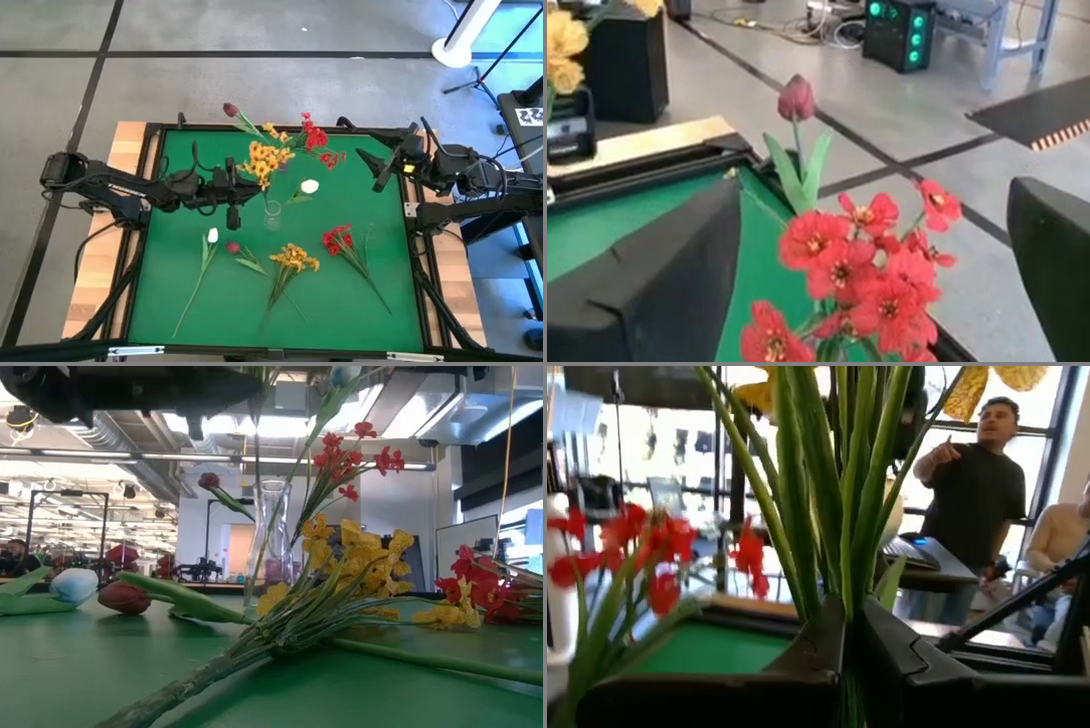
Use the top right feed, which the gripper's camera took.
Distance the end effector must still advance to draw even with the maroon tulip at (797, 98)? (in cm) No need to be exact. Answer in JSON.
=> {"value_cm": 38}
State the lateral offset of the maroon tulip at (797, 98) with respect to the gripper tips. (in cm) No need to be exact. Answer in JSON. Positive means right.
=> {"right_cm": -3}
